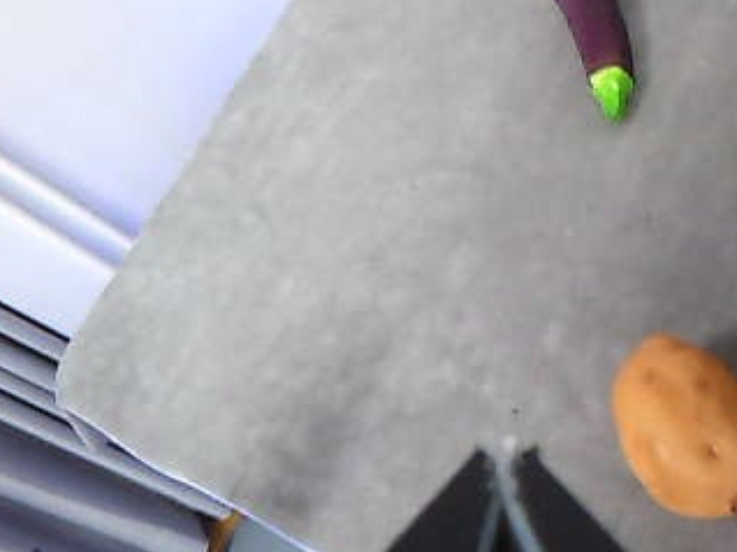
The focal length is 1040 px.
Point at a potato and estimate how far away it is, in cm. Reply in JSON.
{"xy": [691, 434], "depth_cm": 45.9}
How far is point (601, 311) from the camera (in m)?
0.597
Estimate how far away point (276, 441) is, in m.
0.711
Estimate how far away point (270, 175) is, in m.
0.893
